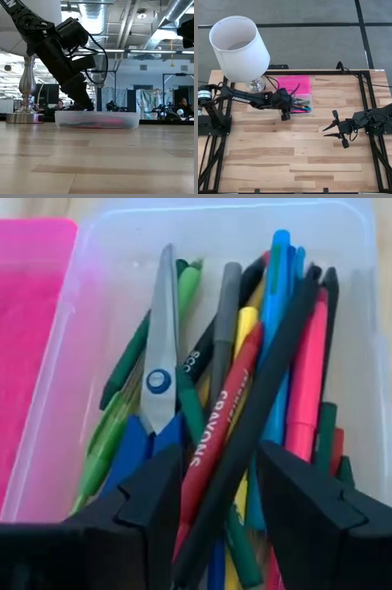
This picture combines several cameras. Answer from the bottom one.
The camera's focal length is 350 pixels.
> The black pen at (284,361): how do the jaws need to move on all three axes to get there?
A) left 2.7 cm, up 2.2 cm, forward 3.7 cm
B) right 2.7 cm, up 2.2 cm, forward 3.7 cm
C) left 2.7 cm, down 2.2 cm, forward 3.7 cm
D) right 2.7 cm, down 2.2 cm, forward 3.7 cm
B
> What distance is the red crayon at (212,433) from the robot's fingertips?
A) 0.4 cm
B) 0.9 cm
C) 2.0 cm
C
